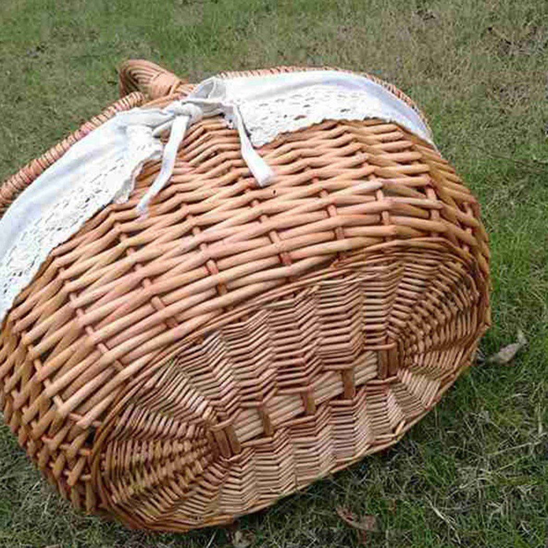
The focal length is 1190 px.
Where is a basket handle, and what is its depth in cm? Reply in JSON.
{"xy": [146, 79], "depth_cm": 112.1}
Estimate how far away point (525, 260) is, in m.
1.267
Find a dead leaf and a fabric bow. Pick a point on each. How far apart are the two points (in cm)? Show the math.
Dead leaf: at (359, 523), depth ≈ 105.4 cm
Fabric bow: at (183, 120), depth ≈ 97.7 cm
Offset across the image ≈ 37.8 cm
Depth offset = 105.4 − 97.7 = 7.7 cm
Straight-line distance = √(offset across the image² + depth offset²) = √(37.8² + 7.7²) = 38.6 cm
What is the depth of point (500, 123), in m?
1.547
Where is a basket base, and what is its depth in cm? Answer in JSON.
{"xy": [288, 392], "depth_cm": 95.5}
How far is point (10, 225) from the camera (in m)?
0.972
